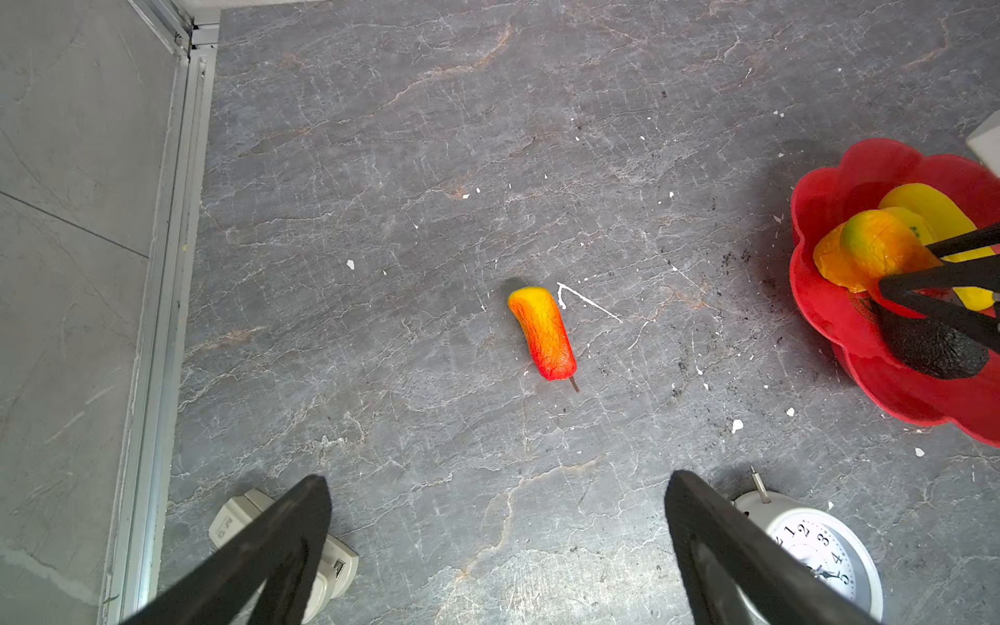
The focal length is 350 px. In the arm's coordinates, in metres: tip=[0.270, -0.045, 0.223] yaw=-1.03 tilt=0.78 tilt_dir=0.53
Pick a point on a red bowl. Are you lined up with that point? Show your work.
Red bowl: pixel (845, 189)
Where the gripper would land, going straight down: (494, 449)
Error right in the picture ≈ 0.345 m
Error up in the picture ≈ 0.221 m
Picture right, in the arm's axes = (cos(yaw), sin(yaw)) = (cos(-1.03), sin(-1.03)) = (0.515, -0.857)
Picture up, in the arm's axes = (-sin(yaw), cos(yaw)) = (0.857, 0.515)
Move = error right × picture right + error up × picture up = 0.345 × (0.515, -0.857) + 0.221 × (0.857, 0.515) = (0.367, -0.182) m
Goal = tip + move = (0.270, -0.045) + (0.367, -0.182) = (0.637, -0.227) m
Distance to move = √(0.367² + (-0.182)²) = 0.410 m
Lined up (within 0.02 m)? 0.410 ≥ 0.02, so no
